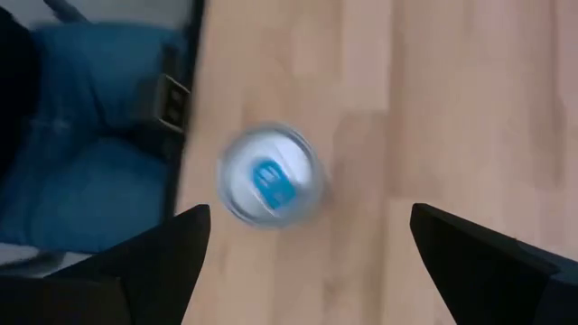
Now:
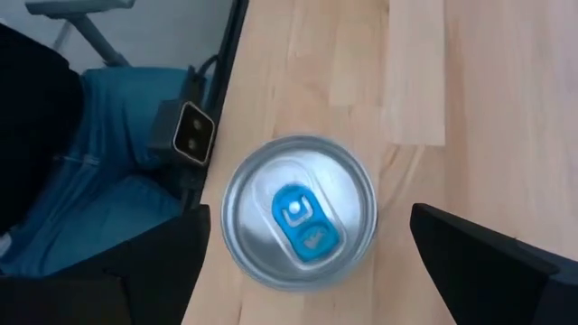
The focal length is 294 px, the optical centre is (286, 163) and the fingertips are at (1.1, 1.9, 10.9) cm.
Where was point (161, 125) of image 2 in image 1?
[142, 99]
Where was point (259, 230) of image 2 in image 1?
[243, 191]
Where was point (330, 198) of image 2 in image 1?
[292, 168]
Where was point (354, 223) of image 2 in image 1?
[309, 183]
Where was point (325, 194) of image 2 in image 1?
[288, 166]
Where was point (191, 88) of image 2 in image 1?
[165, 61]
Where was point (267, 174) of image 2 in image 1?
[247, 153]
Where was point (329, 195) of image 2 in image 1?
[291, 166]
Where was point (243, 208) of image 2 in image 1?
[231, 177]
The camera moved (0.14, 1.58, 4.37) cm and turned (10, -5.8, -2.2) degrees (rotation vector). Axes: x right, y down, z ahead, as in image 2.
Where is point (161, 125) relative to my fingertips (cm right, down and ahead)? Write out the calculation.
Same point in image 1: (142, 99)
Lens distortion: small
Without the rotation = (142, 99) rotated by (-10, 5.8, 2.2) degrees = (182, 148)
Shift in y = 148 - 125 = 23 px
Pixels from centre = 148 - 163 = -15 px
Depth = (focal length · move down - pixels from centre · move ahead) / shift = (294 · 1.58 - (-15) · 4.37) / 23 = (464.52 - (-65.55)) / 23 = 530.07 / 23 = 23.0 cm
Right of the camera = (x - centre x) · depth / focal length = (161 - 286) · 23.0 / 294 = -9.8 cm
Down from the camera = (y - centre y) · depth / focal length = (125 - 163) · 23.0 / 294 = -3.0 cm
From the fingertips = (right, down, depth) - fingertips = (-9.8, -3.0, 23.0) - (1.1, 1.9, 10.9) = (-10.9, -4.9, 12.1) cm
Would closing now pinch that exact spot? no
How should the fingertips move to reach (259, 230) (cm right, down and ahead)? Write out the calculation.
Same point in image 1: (243, 191)
Lens distortion: small
Without the rotation = (243, 191) rotated by (-10, 5.8, 2.2) degrees = (270, 243)
Shift in y = 243 - 230 = 13 px
Pixels from centre = 243 - 163 = 80 px
Depth = (focal length · move down - pixels from centre · move ahead) / shift = (294 · 1.58 - 80 · 4.37) / 13 = (464.52 - 349.6) / 13 = 114.92 / 13 = 8.8 cm
Right of the camera = (x - centre x) · depth / focal length = (259 - 286) · 8.8 / 294 = -0.8 cm
Down from the camera = (y - centre y) · depth / focal length = (230 - 163) · 8.8 / 294 = 2.0 cm
From the fingertips = (right, down, depth) - fingertips = (-0.8, 2.0, 8.8) - (1.1, 1.9, 10.9) = (-1.9, 0.1, -2.1) cm
Would closing now pinch that exact spot? yes
